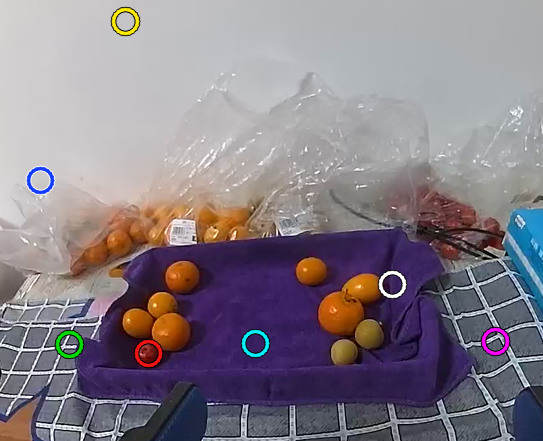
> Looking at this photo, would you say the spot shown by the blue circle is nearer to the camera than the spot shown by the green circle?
No.
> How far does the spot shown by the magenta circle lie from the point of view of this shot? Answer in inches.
13.0 inches.
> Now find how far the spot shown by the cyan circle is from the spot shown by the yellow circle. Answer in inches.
19.5 inches.
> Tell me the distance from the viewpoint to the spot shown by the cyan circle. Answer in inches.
15.6 inches.
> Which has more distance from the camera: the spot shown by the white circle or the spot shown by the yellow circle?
The spot shown by the yellow circle.
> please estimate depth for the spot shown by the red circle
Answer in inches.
15.2 inches.
